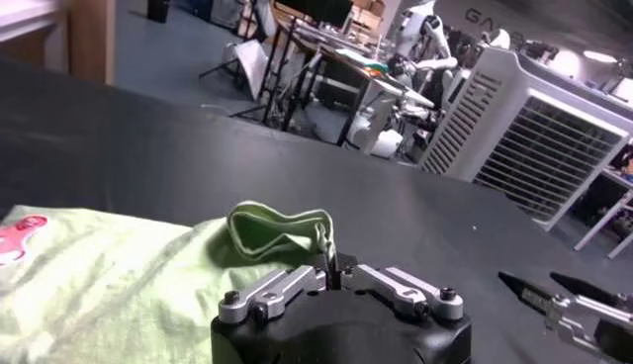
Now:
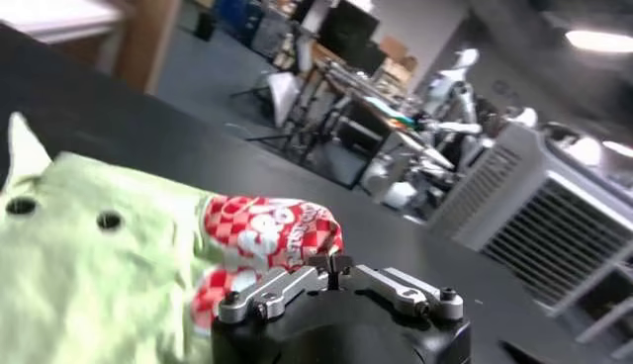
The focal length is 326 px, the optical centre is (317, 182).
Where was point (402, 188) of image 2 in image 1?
[389, 136]
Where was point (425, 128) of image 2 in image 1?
[403, 70]
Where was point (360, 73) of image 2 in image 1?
[327, 27]
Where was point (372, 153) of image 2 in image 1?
[353, 108]
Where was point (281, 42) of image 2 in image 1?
[240, 8]
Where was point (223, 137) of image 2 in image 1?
[192, 114]
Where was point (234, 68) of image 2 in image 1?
[197, 46]
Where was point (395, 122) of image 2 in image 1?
[371, 70]
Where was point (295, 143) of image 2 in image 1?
[274, 112]
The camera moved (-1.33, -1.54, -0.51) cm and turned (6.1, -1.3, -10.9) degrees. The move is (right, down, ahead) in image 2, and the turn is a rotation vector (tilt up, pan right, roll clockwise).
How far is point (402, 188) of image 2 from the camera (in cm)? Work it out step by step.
Same point in image 1: (389, 136)
Lens distortion: small
Corrected for the turn = (389, 136) rotated by (-6.1, 1.3, 10.9) degrees = (400, 186)
Disparity in x = 400 − 402 = -2 px, too small to triangulate
Depth ≈ 291.5 cm
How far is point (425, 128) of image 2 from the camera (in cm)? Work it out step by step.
Same point in image 1: (403, 70)
Lens distortion: small
Corrected for the turn = (403, 70) rotated by (-6.1, 1.3, 10.9) degrees = (424, 125)
Disparity in y = 125 − 128 = -3 px, too small to triangulate
Depth ≈ 263.3 cm
